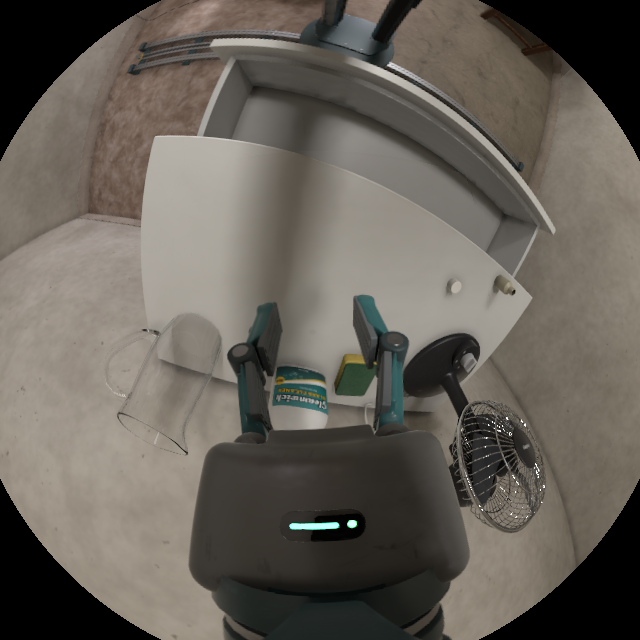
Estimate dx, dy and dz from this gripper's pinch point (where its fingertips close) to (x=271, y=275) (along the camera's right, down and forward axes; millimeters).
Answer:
(-68, -68, 166)

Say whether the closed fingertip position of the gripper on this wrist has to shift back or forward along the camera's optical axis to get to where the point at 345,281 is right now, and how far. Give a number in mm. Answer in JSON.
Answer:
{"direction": "forward", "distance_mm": 176}

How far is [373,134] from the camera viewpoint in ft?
1.023

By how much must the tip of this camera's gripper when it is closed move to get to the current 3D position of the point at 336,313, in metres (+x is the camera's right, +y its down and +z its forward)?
(0.029, -0.014, 0.209)

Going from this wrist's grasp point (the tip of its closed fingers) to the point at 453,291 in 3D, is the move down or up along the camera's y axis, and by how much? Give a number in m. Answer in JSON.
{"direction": "up", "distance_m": 0.051}

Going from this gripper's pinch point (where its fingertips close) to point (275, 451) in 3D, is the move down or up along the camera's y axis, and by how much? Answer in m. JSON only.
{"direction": "down", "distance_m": 0.032}

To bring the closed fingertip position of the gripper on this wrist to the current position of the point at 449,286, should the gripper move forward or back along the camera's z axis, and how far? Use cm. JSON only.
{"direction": "forward", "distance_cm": 17.4}

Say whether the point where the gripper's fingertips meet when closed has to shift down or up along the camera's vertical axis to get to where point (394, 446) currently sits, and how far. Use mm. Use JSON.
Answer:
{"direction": "down", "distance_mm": 30}

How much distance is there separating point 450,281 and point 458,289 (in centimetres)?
2.0

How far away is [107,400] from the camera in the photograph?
0.268m

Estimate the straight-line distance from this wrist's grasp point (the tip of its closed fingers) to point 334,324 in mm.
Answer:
223

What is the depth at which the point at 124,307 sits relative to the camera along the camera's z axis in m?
0.467

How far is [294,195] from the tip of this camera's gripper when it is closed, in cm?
19.2

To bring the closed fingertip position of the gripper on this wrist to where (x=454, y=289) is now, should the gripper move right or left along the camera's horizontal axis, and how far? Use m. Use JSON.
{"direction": "right", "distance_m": 0.225}

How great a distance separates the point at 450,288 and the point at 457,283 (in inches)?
0.59

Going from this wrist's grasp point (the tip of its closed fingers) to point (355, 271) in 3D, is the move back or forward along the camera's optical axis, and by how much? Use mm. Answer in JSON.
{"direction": "forward", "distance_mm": 167}

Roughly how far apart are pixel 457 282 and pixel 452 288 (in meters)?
0.013

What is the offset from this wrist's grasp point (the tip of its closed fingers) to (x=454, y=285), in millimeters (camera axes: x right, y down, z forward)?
(223, -60, 167)

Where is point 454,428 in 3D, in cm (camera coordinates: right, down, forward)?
(44.9, 36.3, 55.8)

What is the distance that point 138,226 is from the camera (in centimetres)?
90.6
